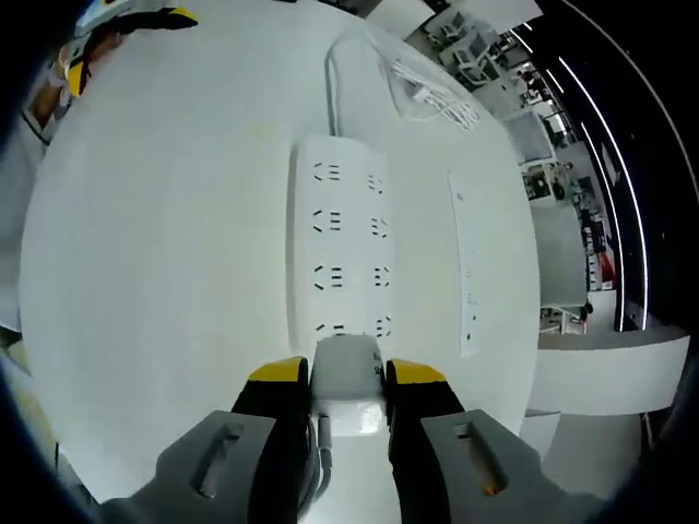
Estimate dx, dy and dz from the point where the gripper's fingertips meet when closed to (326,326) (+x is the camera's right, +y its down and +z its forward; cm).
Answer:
(-2.8, -0.5, 4.2)

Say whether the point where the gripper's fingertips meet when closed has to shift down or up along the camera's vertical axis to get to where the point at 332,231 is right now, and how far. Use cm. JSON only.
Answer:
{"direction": "up", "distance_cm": 7.8}

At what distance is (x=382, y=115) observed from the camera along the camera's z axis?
281mm

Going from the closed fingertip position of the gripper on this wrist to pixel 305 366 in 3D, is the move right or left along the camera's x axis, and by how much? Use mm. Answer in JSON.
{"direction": "left", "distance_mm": 30}

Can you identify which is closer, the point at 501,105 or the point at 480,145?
the point at 480,145

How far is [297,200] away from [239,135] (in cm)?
9.1

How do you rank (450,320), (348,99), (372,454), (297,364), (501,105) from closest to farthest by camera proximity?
(297,364), (372,454), (348,99), (450,320), (501,105)

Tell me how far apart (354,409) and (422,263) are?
219 millimetres

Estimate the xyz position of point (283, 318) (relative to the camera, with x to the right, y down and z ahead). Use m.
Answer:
(-0.055, 0.049, 0.187)

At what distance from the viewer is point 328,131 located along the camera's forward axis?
23.3 cm

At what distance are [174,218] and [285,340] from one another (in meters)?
0.14

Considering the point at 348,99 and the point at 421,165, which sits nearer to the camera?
the point at 348,99

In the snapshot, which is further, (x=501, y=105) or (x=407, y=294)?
(x=501, y=105)

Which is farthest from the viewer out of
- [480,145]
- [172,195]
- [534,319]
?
[534,319]

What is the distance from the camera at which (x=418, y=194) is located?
0.29m

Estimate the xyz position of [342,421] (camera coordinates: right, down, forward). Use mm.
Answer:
(-2, 71, 84)

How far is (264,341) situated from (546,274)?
43.19 inches

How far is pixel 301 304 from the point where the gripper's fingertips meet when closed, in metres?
0.07

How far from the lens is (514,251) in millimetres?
486

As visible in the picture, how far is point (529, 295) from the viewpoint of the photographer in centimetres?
54.2

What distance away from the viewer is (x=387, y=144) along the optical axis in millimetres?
273

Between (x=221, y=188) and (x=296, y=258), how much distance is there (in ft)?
0.30

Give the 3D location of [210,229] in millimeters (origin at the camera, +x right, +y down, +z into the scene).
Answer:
(-111, -25, 163)

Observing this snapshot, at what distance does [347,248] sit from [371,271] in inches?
1.14

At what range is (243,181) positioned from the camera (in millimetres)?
181

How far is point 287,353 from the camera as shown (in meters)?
0.18

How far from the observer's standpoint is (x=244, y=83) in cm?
18.3
